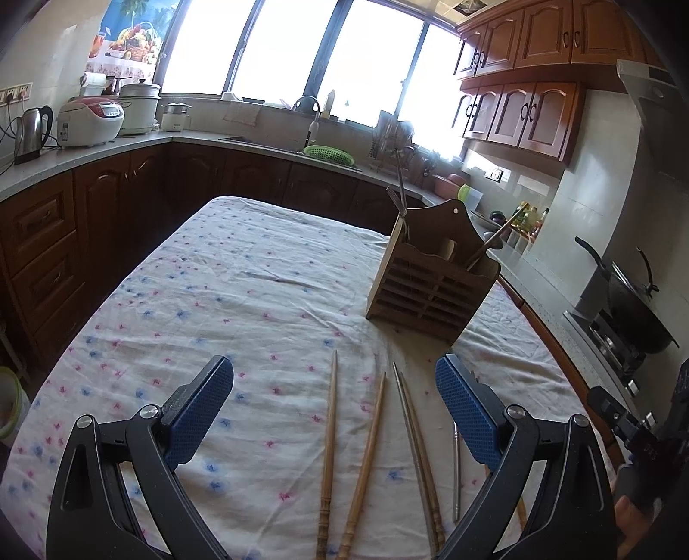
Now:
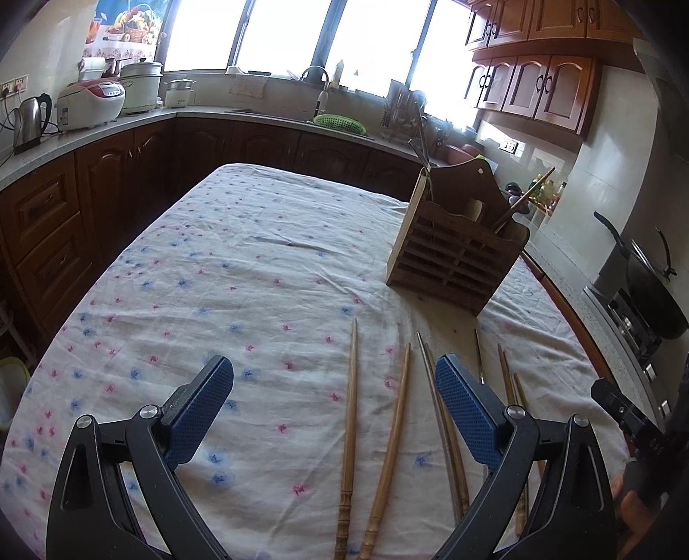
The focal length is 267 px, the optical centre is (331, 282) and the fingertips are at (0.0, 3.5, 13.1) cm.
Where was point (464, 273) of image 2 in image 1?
[438, 307]
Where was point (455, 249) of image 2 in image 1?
[429, 286]
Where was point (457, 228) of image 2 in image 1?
[431, 267]
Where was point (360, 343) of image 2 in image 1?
[339, 372]
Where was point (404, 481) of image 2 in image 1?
[377, 492]
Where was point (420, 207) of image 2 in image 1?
[396, 249]
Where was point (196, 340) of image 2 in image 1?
[194, 366]
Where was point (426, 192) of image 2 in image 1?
[402, 235]
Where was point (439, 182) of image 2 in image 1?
[416, 223]
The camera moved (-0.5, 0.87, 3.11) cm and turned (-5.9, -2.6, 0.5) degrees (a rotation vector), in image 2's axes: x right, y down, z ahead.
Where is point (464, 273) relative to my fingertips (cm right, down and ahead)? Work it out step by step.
Match in image 1: (438, 307)
Lens distortion: too large to triangulate
Estimated depth ≈ 29.3 cm
Right of the camera ≈ 16.1 cm
Down from the camera ≈ -1.2 cm
Offset = (right, down, depth) - fingertips = (16.1, -1.2, 29.3) - (0.0, 3.5, 13.1) = (16.1, -4.7, 16.2) cm
Between the fingers? no
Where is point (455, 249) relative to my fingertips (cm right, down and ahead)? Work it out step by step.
Match in image 1: (429, 286)
Lens distortion: too large to triangulate
Estimated depth ≈ 28.2 cm
Right of the camera ≈ 14.3 cm
Down from the camera ≈ -3.8 cm
Offset = (right, down, depth) - fingertips = (14.3, -3.8, 28.2) - (0.0, 3.5, 13.1) = (14.3, -7.3, 15.1) cm
Between the fingers? no
